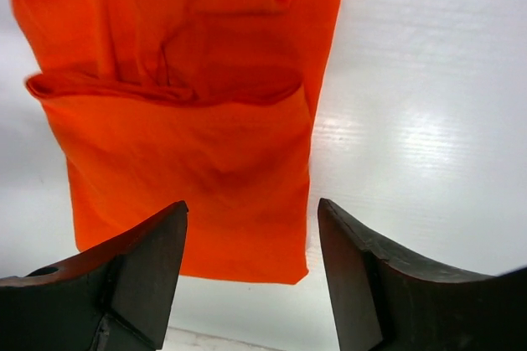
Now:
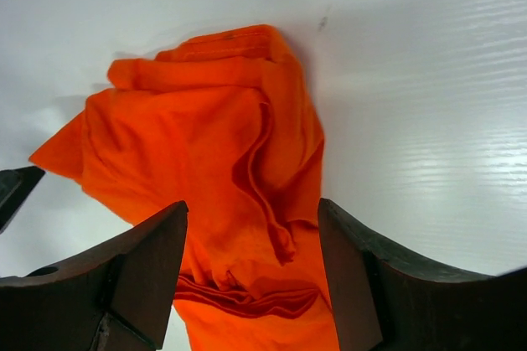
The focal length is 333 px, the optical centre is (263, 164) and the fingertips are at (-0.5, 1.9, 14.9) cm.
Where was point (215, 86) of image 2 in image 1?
out of view
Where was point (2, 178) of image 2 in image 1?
out of view
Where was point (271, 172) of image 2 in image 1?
out of view
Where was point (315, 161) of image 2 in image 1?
out of view
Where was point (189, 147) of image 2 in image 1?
out of view
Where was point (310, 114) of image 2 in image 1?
out of view
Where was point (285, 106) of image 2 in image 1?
out of view
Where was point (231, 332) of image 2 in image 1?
[148, 161]
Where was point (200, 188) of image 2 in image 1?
out of view
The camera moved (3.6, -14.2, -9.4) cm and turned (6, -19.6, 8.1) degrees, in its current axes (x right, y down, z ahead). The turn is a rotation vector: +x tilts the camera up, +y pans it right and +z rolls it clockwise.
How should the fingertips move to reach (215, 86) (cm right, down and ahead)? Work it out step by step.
Match in image 1: out of view, so can't triangulate
Depth ≈ 23.2 cm
Right of the camera = (x - centre x) · depth / focal length = (215 - 263) · 23.2 / 333 = -3.3 cm
Down from the camera = (y - centre y) · depth / focal length = (86 - 164) · 23.2 / 333 = -5.4 cm
Offset = (right, down, depth) - fingertips = (-3.3, -5.4, 23.2) - (-0.5, 1.9, 14.9) = (-2.8, -7.3, 8.3) cm
If I closed now, would that point be between the fingertips? no
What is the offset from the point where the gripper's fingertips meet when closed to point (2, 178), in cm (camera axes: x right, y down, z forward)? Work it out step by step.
Match in image 1: out of view, so can't triangulate
Depth ≈ 25.9 cm
Right of the camera ≈ -20.7 cm
Down from the camera ≈ 1.2 cm
Offset = (right, down, depth) - fingertips = (-20.7, 1.2, 25.9) - (-0.5, 1.9, 14.9) = (-20.2, -0.7, 11.0) cm
If I closed now, would that point be between the fingertips? no
